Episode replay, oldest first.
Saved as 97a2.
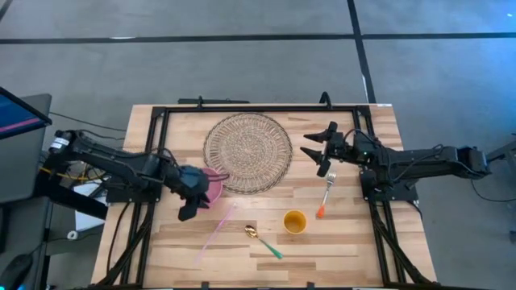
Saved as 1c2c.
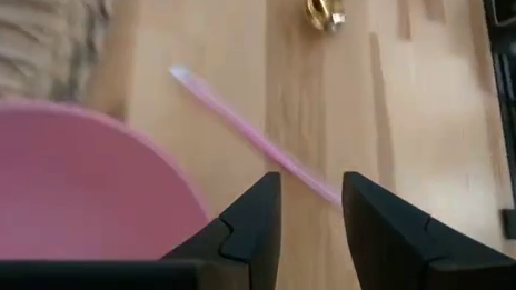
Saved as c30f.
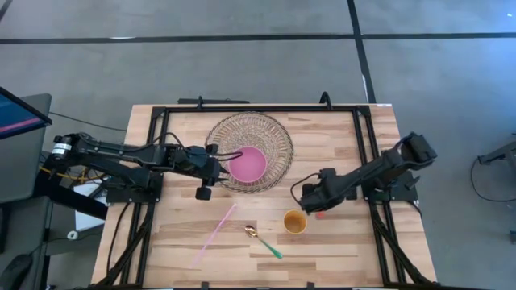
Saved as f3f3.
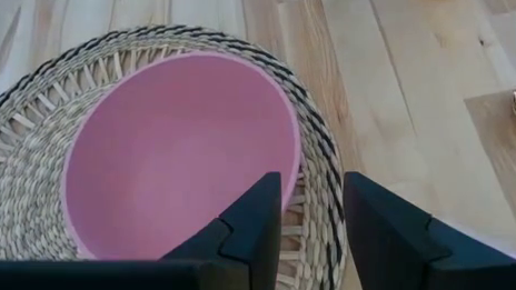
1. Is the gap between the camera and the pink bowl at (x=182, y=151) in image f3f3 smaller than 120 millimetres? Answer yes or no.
no
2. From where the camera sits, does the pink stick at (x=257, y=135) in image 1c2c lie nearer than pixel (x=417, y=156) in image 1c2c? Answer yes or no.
yes
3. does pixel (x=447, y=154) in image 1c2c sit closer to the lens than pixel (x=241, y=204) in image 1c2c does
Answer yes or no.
no
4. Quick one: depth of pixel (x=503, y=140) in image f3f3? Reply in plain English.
Maybe 248 millimetres.
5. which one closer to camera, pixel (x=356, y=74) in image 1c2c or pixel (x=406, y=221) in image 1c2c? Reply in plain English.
That's pixel (x=406, y=221) in image 1c2c.
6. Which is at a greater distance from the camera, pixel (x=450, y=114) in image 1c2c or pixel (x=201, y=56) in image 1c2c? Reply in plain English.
Pixel (x=450, y=114) in image 1c2c is farther.
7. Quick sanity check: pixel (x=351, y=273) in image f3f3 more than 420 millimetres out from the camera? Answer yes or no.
no
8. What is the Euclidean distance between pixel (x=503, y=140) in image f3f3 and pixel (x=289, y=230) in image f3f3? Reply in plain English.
About 168 millimetres.
